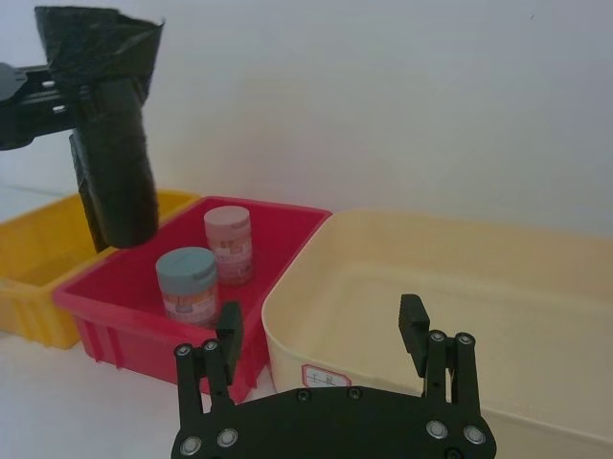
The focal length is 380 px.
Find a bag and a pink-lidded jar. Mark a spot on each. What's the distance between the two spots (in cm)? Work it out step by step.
Bag: at (113, 162), depth ~ 23.5 cm
Pink-lidded jar: at (227, 243), depth ~ 39.6 cm
Offset in the image plane ~ 6.8 cm
Depth offset = 39.6 - 23.5 = 16.1 cm
Total distance = sqrt(offset in the image plane**2 + depth offset**2) = sqrt(6.8**2 + 16.1**2) = 17.5 cm
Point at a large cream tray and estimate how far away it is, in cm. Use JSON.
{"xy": [461, 296], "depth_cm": 40.6}
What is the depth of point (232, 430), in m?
0.103
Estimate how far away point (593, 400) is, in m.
0.297
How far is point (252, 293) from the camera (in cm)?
41.5
